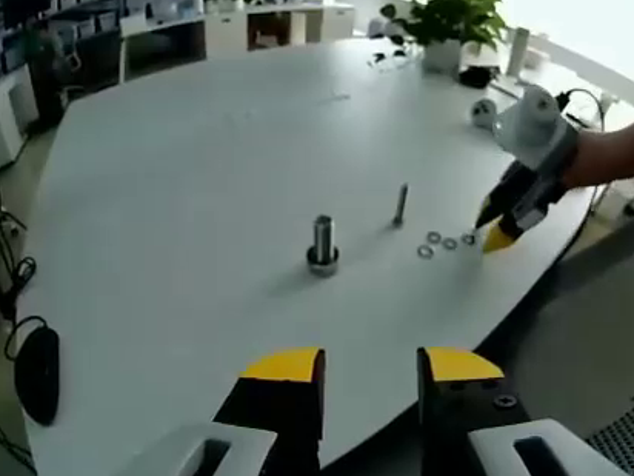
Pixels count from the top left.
how much further back is the point at (528,34) compared to the point at (294,228)
I need it in mm. 453 millimetres
distance camera the point at (290,154)
I need it in mm. 526 millimetres
Which one's further back, the point at (191,205) or the point at (457,93)? the point at (457,93)
Compute the depth of the point at (171,22) in camera coordinates. I need it in mm. 2192 millimetres
Give me the depth of the point at (439,56). I need it in mm. 889 millimetres
Straight-line distance, the point at (294,228) to the point at (191,205)? I need it in mm. 157 millimetres
